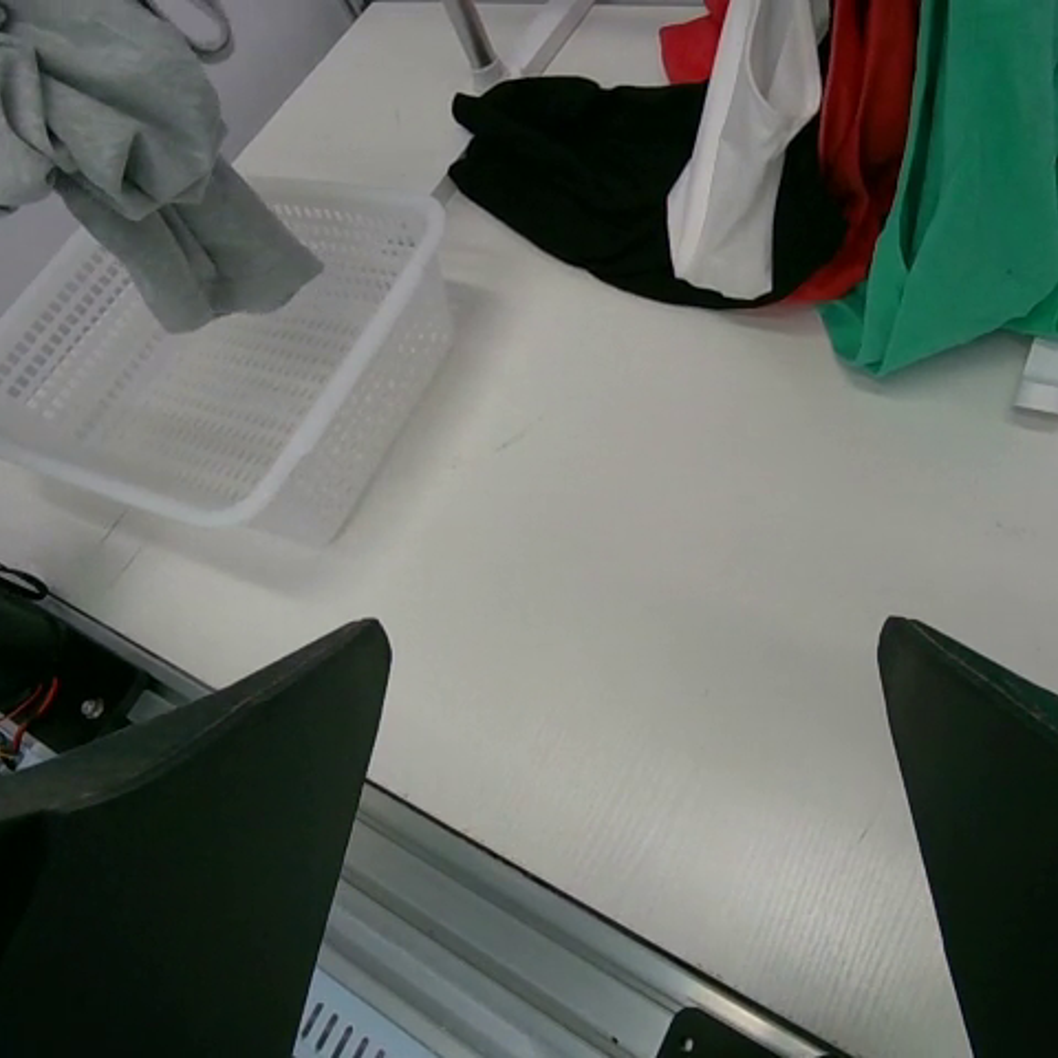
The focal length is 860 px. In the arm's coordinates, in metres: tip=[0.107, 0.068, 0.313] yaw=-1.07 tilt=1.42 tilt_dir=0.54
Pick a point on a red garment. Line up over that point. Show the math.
Red garment: pixel (867, 93)
Where the gripper would land: (809, 894)
Gap right in the image ≈ 0.078 m
Gap up in the image ≈ 0.326 m
Image right, in the arm's axes = (cos(yaw), sin(yaw)) = (cos(-1.07), sin(-1.07)) = (0.480, -0.877)
Image up, in the arm's axes = (-sin(yaw), cos(yaw)) = (0.877, 0.480)
Move = gap right × image right + gap up × image up = 0.078 × (0.480, -0.877) + 0.326 × (0.877, 0.480) = (0.323, 0.088) m
Target = tip + move = (0.107, 0.068) + (0.323, 0.088) = (0.430, 0.156) m
Length of the move = √(0.323² + 0.088²) = 0.335 m
Lined up before moving (within 0.02 m)? 0.335 ≥ 0.02, so no
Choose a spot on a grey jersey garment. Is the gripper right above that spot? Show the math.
Grey jersey garment: pixel (84, 100)
Where the gripper would land: (809, 894)
Gap right in the image ≈ -0.280 m
Gap up in the image ≈ 0.325 m
Image right, in the arm's axes = (cos(yaw), sin(yaw)) = (cos(-1.07), sin(-1.07)) = (0.480, -0.877)
Image up, in the arm's axes = (-sin(yaw), cos(yaw)) = (0.877, 0.480)
Move = gap right × image right + gap up × image up = -0.280 × (0.480, -0.877) + 0.325 × (0.877, 0.480) = (0.151, 0.402) m
Target = tip + move = (0.107, 0.068) + (0.151, 0.402) = (0.258, 0.470) m
Length of the move = √(0.151² + 0.402²) = 0.429 m
Lined up (within 0.02 m)? 0.429 ≥ 0.02, so no
